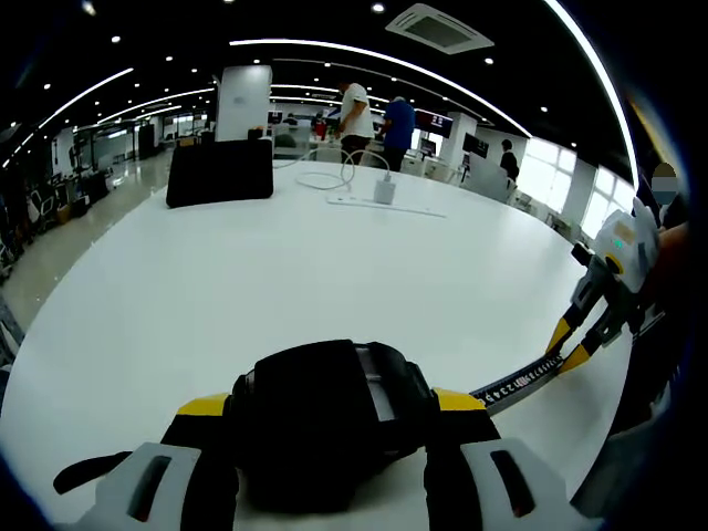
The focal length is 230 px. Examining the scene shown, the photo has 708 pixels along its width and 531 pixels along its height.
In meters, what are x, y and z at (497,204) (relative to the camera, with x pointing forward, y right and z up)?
(1.070, 0.885, 0.429)

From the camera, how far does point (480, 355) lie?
0.615 feet

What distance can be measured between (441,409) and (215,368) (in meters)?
0.147

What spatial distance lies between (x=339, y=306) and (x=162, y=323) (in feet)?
0.546

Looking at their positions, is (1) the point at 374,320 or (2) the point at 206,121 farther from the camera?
(2) the point at 206,121

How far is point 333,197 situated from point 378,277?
0.955 feet

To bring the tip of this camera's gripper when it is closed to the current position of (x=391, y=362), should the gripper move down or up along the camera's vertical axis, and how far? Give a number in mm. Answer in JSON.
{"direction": "up", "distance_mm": 30}

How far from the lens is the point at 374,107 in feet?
16.939

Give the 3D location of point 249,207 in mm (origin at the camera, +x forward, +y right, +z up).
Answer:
(394, -166, 132)

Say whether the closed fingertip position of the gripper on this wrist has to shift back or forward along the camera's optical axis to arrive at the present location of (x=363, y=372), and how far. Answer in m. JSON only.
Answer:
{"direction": "back", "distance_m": 0.048}

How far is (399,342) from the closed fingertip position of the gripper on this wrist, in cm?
9.0

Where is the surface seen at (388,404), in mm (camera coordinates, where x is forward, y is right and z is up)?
(62, 14, -37)

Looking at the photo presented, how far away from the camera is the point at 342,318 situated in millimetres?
207

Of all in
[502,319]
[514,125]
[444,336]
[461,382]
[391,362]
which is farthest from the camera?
[514,125]

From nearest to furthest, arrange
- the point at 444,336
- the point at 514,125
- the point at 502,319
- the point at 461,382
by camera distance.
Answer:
the point at 461,382 < the point at 444,336 < the point at 502,319 < the point at 514,125

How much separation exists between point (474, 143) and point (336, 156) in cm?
245.8

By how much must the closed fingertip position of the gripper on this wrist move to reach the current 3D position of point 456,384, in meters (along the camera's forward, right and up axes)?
(0.045, 0.089, -0.025)

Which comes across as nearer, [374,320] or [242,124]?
[374,320]

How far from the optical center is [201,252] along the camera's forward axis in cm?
25.7

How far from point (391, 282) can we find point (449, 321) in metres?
0.079

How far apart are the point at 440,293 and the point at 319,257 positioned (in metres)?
0.152

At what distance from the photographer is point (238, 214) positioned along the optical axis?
36.6 centimetres

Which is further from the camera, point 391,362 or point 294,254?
point 294,254

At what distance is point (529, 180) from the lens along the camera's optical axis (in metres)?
4.078

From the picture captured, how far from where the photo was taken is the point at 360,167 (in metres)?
0.951

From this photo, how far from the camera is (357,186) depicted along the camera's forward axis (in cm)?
62.4

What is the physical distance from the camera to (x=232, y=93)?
3.510 meters
